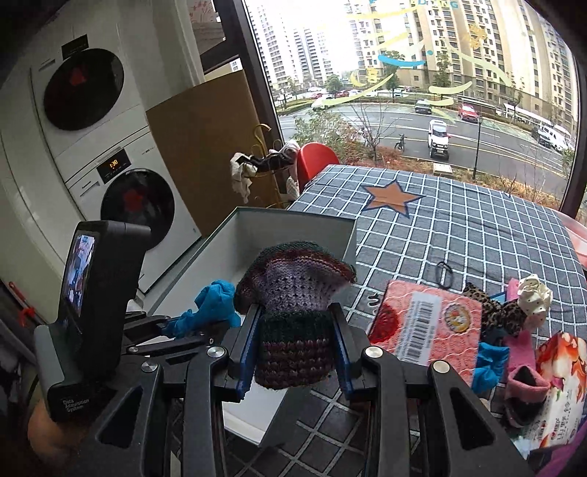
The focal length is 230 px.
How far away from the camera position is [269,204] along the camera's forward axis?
1.366 m

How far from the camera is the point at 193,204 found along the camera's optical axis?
1.332 metres

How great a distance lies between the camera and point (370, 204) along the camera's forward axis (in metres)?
0.475

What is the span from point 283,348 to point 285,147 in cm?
97.6

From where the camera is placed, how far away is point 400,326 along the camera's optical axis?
12.5 centimetres

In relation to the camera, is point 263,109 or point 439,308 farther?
point 263,109

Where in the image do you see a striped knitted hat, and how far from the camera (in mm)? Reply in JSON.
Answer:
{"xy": [294, 294], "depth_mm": 105}

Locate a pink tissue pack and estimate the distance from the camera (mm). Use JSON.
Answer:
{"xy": [426, 327], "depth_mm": 118}

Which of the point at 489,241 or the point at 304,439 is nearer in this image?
the point at 304,439

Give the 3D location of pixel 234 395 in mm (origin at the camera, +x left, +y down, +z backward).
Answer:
(20, 48, -62)

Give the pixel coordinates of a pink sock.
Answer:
[523, 374]

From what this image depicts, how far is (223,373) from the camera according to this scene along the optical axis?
0.069m

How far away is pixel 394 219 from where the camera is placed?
1.391ft

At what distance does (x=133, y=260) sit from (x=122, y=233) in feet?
0.048

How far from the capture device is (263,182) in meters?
1.268

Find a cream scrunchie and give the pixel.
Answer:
(534, 297)

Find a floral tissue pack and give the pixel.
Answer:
(561, 382)

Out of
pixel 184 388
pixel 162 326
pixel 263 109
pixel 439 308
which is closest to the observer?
pixel 184 388

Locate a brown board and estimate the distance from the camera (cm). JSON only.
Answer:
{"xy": [206, 147], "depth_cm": 110.5}

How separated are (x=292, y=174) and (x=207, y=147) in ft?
1.671

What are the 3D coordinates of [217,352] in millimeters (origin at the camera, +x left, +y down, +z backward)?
(29, 38, -75)

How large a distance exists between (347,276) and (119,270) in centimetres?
11.3

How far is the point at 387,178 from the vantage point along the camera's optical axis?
53.2cm
